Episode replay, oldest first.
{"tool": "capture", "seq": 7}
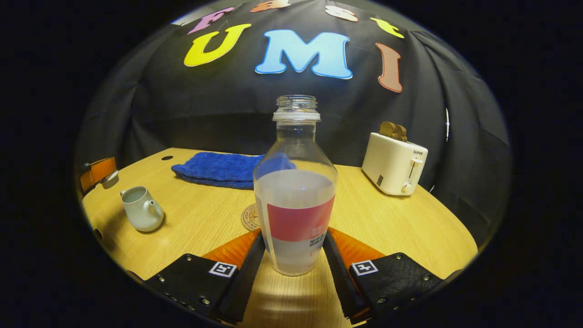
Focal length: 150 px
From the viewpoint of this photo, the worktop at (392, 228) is 19.7 centimeters away.
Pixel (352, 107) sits 45.5 centimeters from the camera.
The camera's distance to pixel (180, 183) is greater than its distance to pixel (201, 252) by 17.0 centimeters.
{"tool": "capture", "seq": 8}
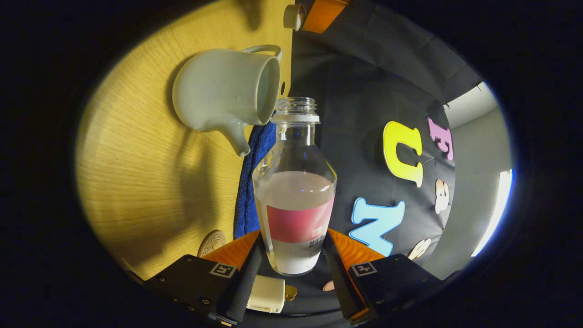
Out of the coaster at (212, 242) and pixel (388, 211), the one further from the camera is pixel (388, 211).
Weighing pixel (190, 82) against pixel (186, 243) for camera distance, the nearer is pixel (190, 82).
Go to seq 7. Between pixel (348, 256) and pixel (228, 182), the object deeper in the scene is pixel (228, 182).
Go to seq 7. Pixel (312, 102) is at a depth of 7.8 centimeters.
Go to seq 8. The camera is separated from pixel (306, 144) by 9.0 centimeters.
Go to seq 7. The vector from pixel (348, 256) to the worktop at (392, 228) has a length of 19.3 centimeters.
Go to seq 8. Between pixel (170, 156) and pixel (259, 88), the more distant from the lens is pixel (259, 88).
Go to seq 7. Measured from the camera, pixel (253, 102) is 47.9 centimeters away.
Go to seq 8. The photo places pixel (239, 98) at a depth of 6.8 centimeters.
